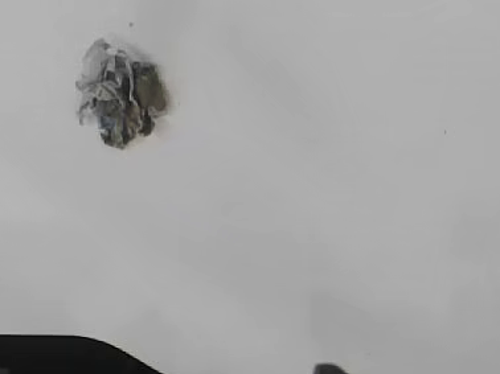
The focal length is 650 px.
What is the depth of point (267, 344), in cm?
29.0
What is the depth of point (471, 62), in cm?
24.5
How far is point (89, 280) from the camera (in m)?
0.29
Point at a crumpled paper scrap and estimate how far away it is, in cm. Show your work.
Position in the image: (119, 93)
Edge pixels: (96, 126), (142, 56)
Apparent span = sqrt((142 - 96)^2 + (126 - 56)^2) = 84 px
Real span: about 3.4 cm
Distance from the camera = focal length * real span / apparent span = 650 * 3.4 / 84 = 26.3 cm
